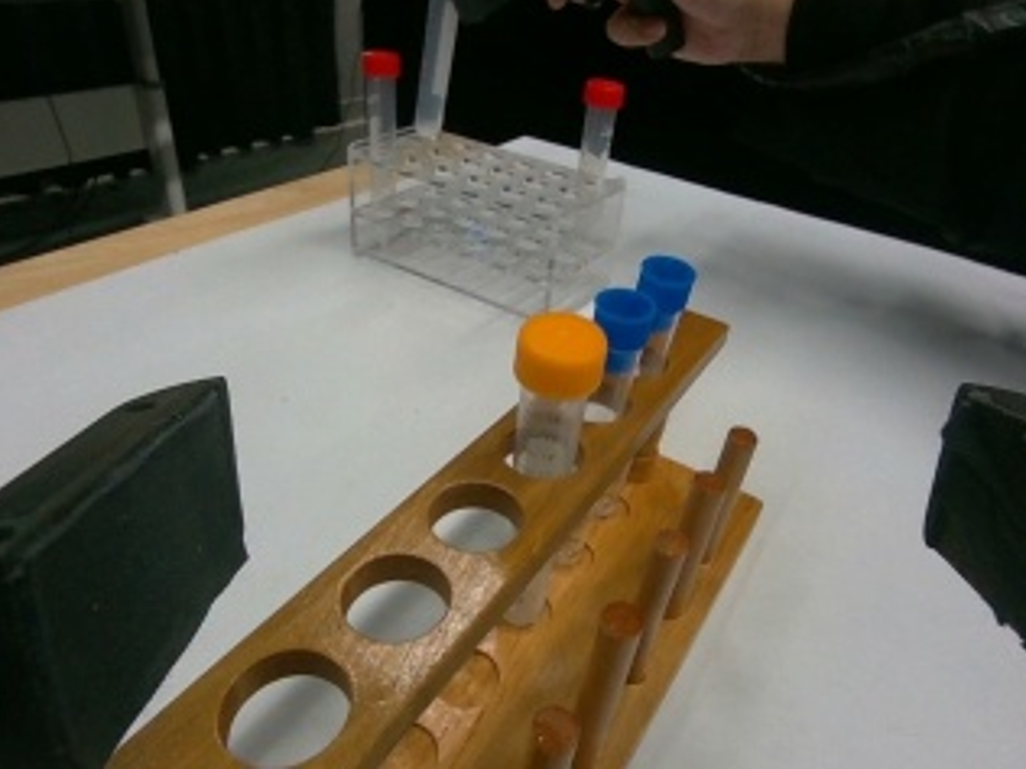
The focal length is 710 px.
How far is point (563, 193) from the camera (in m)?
0.410
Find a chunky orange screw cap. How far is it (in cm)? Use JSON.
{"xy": [560, 342], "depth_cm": 15.9}
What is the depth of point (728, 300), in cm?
46.3
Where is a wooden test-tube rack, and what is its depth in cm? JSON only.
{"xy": [423, 686], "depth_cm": 13.2}
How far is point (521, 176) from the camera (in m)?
0.421
